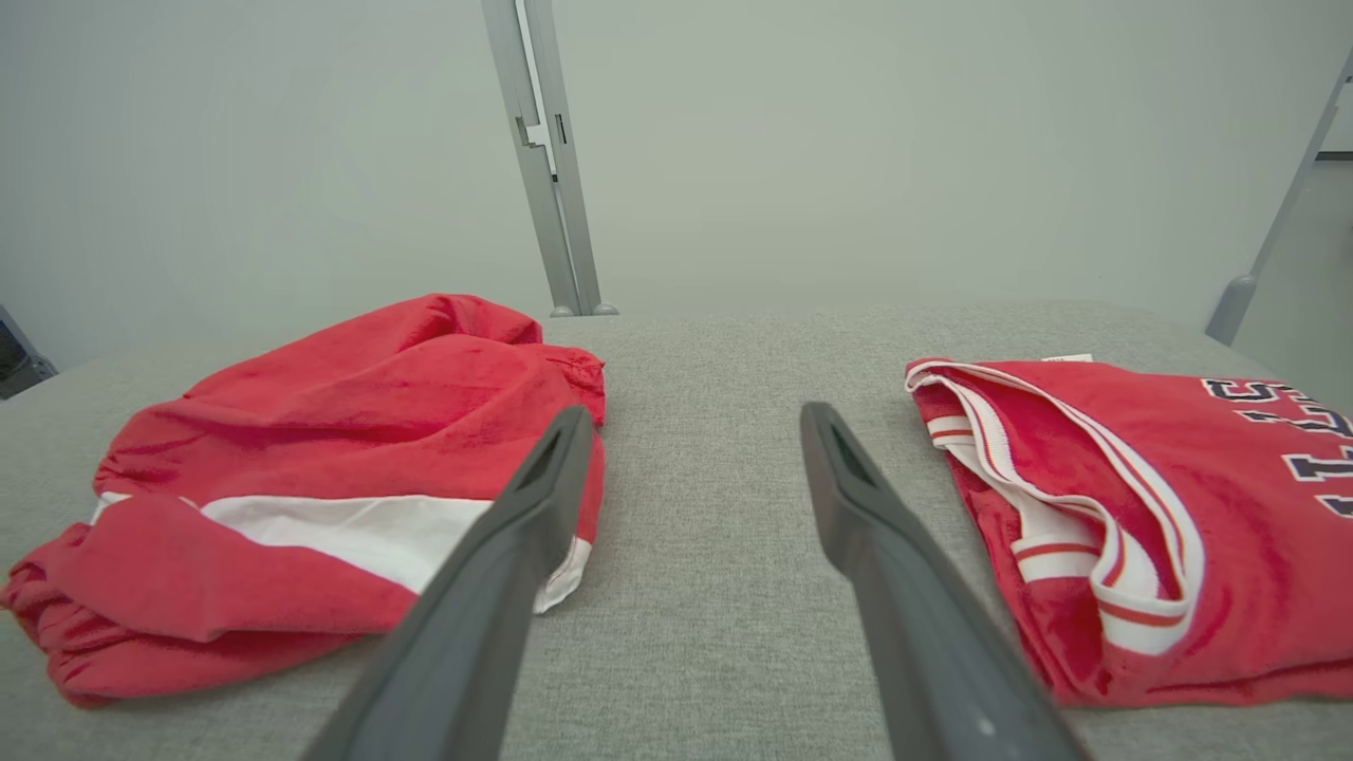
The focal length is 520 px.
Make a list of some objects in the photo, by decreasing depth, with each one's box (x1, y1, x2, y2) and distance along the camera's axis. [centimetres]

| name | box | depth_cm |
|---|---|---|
| red and white garment | [3, 295, 605, 706] | 19.6 |
| red and white garment | [906, 359, 1353, 706] | 18.3 |

